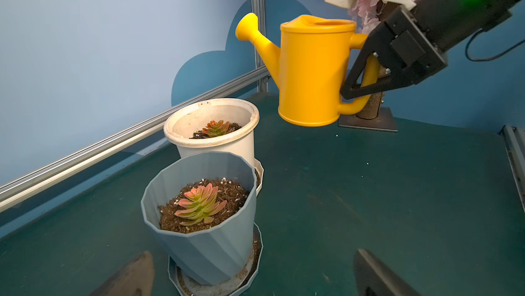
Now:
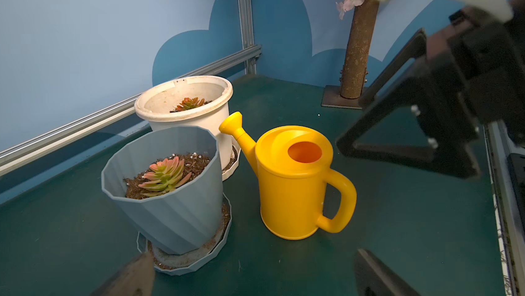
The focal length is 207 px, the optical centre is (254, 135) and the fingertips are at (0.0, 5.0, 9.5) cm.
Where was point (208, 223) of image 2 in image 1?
[243, 253]
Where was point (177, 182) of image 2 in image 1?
[211, 210]
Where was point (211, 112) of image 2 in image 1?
[241, 137]
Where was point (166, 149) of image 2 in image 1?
[196, 174]
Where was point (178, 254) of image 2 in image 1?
[211, 284]
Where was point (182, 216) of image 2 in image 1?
[223, 248]
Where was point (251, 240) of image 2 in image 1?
[283, 270]
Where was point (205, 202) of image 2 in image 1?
[244, 233]
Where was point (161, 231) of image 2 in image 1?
[200, 264]
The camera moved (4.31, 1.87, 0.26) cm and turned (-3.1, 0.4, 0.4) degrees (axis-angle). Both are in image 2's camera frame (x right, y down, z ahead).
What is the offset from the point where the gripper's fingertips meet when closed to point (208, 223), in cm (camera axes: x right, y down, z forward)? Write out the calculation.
Match in image 1: (243, 253)
Lens distortion: small
Without the rotation = (243, 253) rotated by (3.1, -0.4, -0.4) degrees = (243, 239)
Parallax in x = 243 - 208 = 35 px
Pixels from centre = 243 - 254 = -11 px
Depth = (focal length * move right - pixels from centre * move ahead) / parallax = (207 * 4.31 - (-11) * 0.26) / 35 = (892.17 - (-2.86)) / 35 = 895.03 / 35 = 25.6 cm
Right of the camera: about -5.6 cm
Down from the camera: about 10.1 cm
From the fingertips = (right, down, depth) - fingertips = (-5.6, 10.1, 25.6) - (0.0, 5.0, 9.5) = (-5.6, 5.1, 16.1) cm
Between the fingers? no
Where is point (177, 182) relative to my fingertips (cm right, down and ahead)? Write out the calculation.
Match in image 1: (211, 210)
Lens distortion: small
Without the rotation = (211, 210) rotated by (3.1, -0.4, -0.4) degrees = (211, 198)
Parallax in x = 211 - 177 = 34 px
Pixels from centre = 211 - 254 = -43 px
Depth = (focal length * move right - pixels from centre * move ahead) / parallax = (207 * 4.31 - (-43) * 0.26) / 34 = (892.17 - (-11.18)) / 34 = 903.35 / 34 = 26.6 cm
Right of the camera: about -9.8 cm
Down from the camera: about 5.6 cm
From the fingertips = (right, down, depth) - fingertips = (-9.8, 5.6, 26.6) - (0.0, 5.0, 9.5) = (-9.8, 0.6, 17.1) cm
Between the fingers? no
